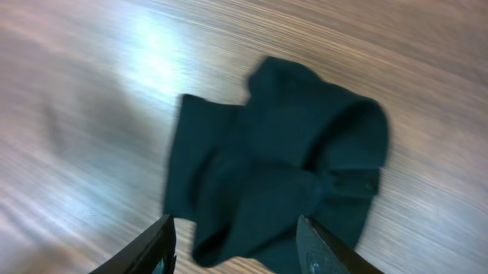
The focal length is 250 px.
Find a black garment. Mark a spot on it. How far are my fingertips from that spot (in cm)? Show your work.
Where the fingertips would meet: pixel (241, 227), depth ≈ 9.5 cm
Black garment: pixel (277, 159), depth ≈ 28.0 cm
Forward = object depth - fingertip depth = 28.0 - 9.5 = 18.5 cm
Right of the fingertips ≈ 4.0 cm
Down from the fingertips ≈ -0.9 cm
Straight-line distance = sqrt(forward^2 + right^2 + down^2) = sqrt(18.5^2 + 4.0^2 + (-0.9)^2) = 18.9 cm
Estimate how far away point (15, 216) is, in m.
0.348
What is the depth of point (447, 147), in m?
0.264
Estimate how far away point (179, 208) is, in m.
0.305
